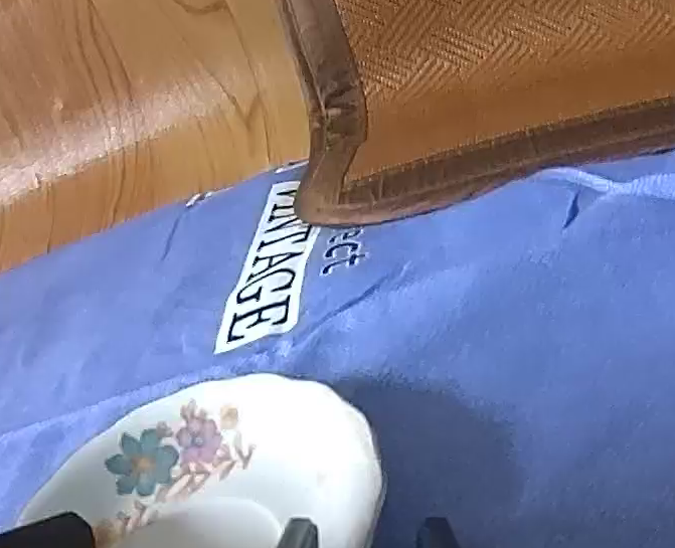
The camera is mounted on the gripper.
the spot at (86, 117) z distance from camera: 543 mm
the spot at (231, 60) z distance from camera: 517 mm
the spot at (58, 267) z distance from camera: 473 mm
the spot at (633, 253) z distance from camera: 233 mm
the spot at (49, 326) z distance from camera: 387 mm
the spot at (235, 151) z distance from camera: 518 mm
